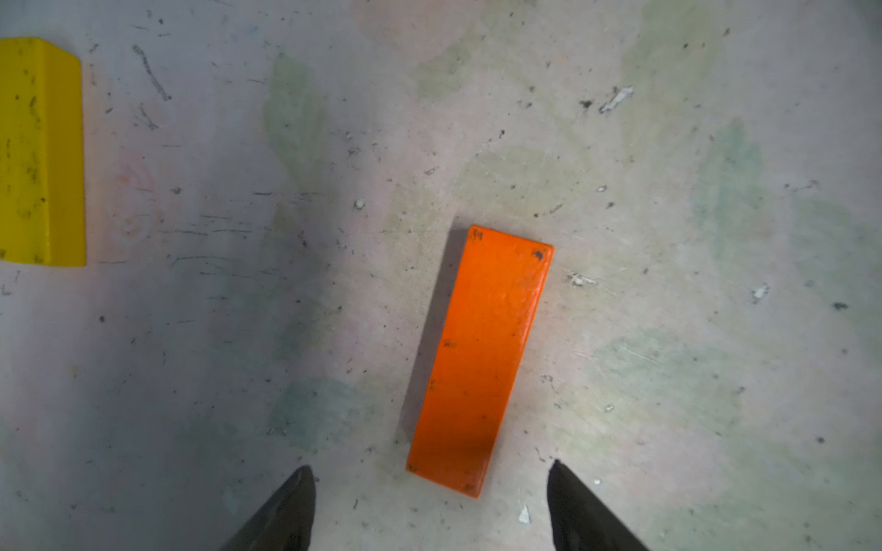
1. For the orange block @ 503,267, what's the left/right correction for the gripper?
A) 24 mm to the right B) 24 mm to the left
A)
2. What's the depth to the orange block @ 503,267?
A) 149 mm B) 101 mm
B)
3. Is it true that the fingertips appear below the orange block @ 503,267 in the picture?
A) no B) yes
B)
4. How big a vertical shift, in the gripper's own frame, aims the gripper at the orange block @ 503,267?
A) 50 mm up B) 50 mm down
A)
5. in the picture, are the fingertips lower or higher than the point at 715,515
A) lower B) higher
B)
